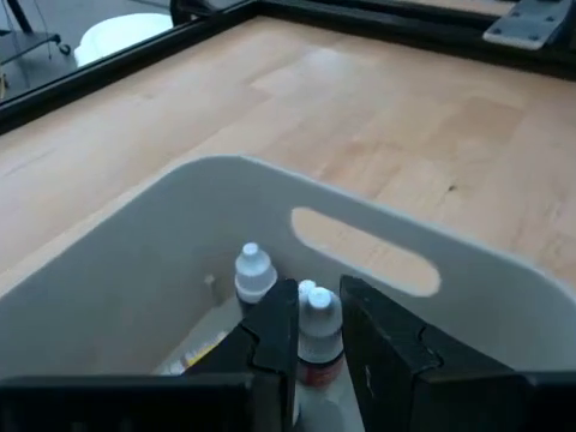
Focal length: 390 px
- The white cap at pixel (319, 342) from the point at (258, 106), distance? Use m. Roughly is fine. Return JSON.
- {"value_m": 0.27}
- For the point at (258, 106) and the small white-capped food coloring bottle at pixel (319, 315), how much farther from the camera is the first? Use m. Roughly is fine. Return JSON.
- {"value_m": 0.24}
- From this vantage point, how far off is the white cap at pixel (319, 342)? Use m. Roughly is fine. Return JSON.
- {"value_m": 0.10}
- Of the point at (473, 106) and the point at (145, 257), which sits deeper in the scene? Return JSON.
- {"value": "point at (473, 106)"}
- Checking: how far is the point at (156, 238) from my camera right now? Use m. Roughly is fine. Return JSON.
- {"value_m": 0.14}
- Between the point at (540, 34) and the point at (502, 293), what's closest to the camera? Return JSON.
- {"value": "point at (502, 293)"}
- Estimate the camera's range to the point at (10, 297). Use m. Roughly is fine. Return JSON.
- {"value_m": 0.11}
